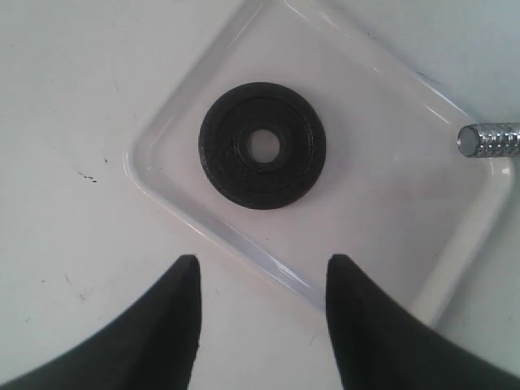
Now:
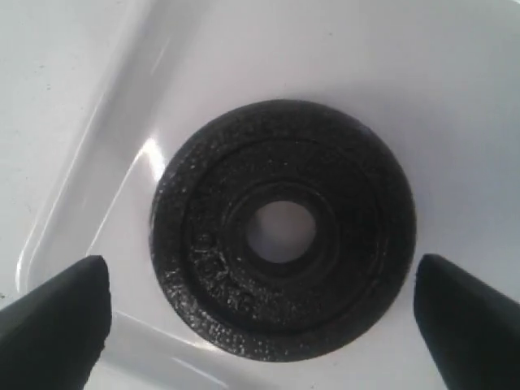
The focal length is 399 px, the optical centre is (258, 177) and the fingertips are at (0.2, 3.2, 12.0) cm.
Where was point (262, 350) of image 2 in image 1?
[249, 200]
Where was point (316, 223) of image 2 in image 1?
[280, 142]
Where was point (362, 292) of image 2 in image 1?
[301, 175]
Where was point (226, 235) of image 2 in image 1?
[237, 140]
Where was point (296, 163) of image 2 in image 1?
[273, 111]
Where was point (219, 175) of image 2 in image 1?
[238, 111]
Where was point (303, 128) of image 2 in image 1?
[278, 94]
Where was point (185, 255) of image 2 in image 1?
[216, 147]
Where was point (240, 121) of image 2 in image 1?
[251, 87]
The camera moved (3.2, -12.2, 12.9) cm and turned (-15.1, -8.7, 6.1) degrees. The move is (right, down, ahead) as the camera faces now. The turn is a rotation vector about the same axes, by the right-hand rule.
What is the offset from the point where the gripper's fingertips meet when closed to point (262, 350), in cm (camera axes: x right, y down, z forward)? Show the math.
In image 1: (249, 200)
Lens distortion: small
Corrected for the turn = (249, 200) rotated by (15.1, 8.7, -6.1) degrees = (307, 91)
Disparity in y = 91 - 350 = -259 px
Pixels from centre = 91 - 177 = -86 px
Depth = (focal length × move down - pixels from centre × move ahead) / disparity = (399 × (-12.2) - (-86) × 12.9) / (-259) = (-4867.8 - (-1109.4)) / (-259) = -3758.4 / (-259) = 14.5 cm
Right of the camera = (x - centre x) × depth / focal length = (262 - 258) × 14.5 / 399 = 0.1 cm
Down from the camera = (y - centre y) × depth / focal length = (350 - 177) × 14.5 / 399 = 6.3 cm
Offset = (right, down, depth) - fingertips = (0.1, 6.3, 14.5) - (0.2, 3.2, 12.0) = (-0.1, 3.1, 2.5) cm
Between the fingers? no
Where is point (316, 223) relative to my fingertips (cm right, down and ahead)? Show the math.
In image 1: (280, 142)
Lens distortion: small
Corrected for the turn = (280, 142) rotated by (15.1, 8.7, -6.1) degrees = (335, 23)
Disparity in y = 23 - 223 = -200 px
Pixels from centre = 23 - 177 = -154 px
Depth = (focal length × move down - pixels from centre × move ahead) / disparity = (399 × (-12.2) - (-154) × 12.9) / (-200) = (-4867.8 - (-1986.6)) / (-200) = -2881.2 / (-200) = 14.4 cm
Right of the camera = (x - centre x) × depth / focal length = (316 - 258) × 14.4 / 399 = 2.1 cm
Down from the camera = (y - centre y) × depth / focal length = (223 - 177) × 14.4 / 399 = 1.7 cm
Offset = (right, down, depth) - fingertips = (2.1, 1.7, 14.4) - (0.2, 3.2, 12.0) = (1.9, -1.5, 2.4) cm
Between the fingers? no
